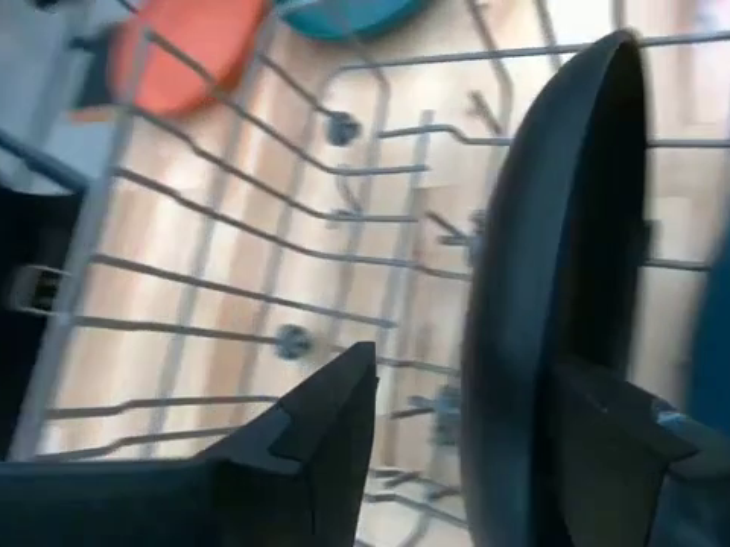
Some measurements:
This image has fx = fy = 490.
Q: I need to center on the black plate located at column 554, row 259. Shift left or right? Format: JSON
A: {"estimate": "right"}
